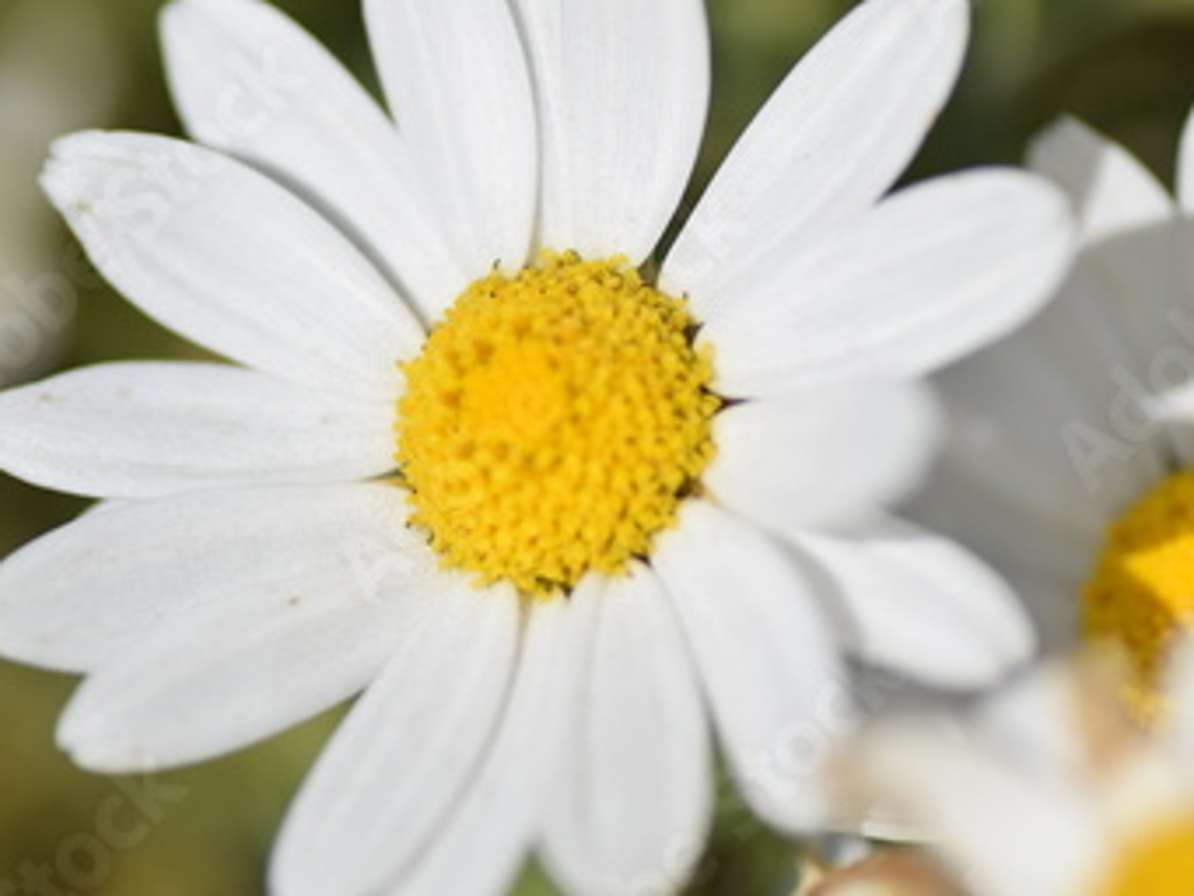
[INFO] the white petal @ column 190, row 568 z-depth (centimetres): 13.6
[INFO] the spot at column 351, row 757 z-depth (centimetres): 12.9
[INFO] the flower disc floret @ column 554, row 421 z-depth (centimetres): 13.2
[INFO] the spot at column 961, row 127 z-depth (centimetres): 16.1
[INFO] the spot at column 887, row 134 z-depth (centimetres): 12.7
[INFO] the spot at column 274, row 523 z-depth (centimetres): 13.7
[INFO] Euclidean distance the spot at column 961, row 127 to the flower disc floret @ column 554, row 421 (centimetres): 3.6
